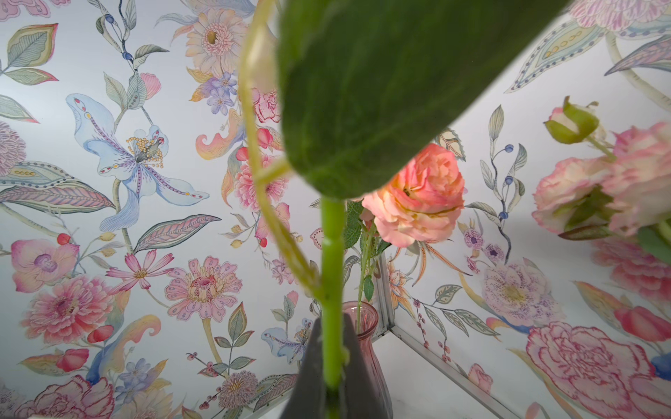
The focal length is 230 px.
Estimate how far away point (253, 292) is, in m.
0.575
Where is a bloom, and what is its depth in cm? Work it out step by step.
Pixel: (199, 287)
Opposite edges: (202, 318), (204, 261)
Span in pixels = sqrt((204 - 202)**2 + (318 - 261)**2) = 57 px
Actual span ~ 12.3 cm
Distance from the camera = focal length * actual span / span in pixels = 230 * 12.3 / 57 = 49.6 cm
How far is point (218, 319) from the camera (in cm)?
54.6
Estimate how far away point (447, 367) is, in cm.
56.4
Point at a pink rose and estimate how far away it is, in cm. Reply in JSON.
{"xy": [602, 371], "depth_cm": 32.5}
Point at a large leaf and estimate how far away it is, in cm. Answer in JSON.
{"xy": [168, 233], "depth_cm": 49.1}
